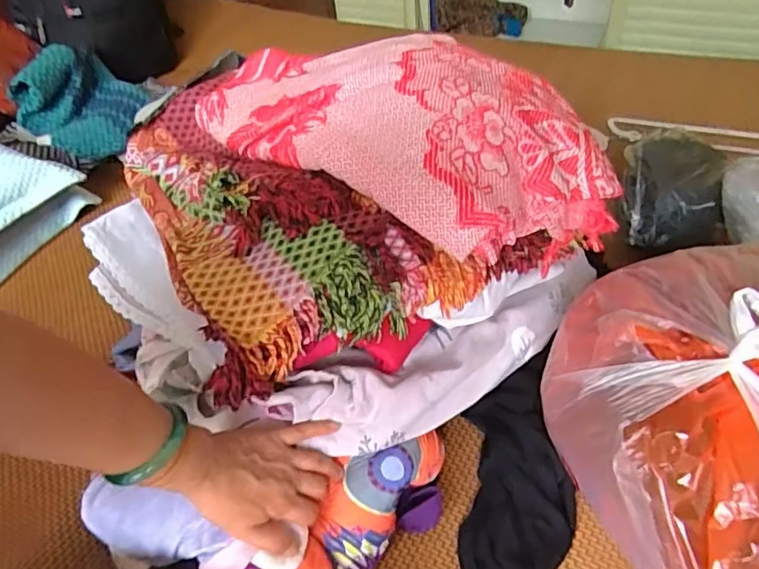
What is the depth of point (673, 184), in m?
0.794
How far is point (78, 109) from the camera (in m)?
1.132
